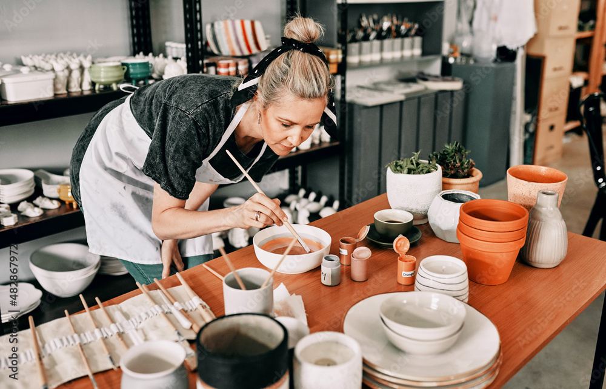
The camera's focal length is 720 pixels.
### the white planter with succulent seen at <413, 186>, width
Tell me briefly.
Looks like 0.14 m.

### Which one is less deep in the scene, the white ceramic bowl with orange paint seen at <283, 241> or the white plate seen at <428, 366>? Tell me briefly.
Should be the white plate.

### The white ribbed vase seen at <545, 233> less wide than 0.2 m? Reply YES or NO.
YES.

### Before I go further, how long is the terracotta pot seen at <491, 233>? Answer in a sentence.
I make the terracotta pot seen at <491, 233> about 0.15 m.

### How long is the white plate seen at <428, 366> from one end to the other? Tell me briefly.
About 0.30 m.

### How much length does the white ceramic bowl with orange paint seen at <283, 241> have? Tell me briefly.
About 0.18 m, I think.

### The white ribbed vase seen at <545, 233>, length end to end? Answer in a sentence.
It measures roughly 0.18 m.

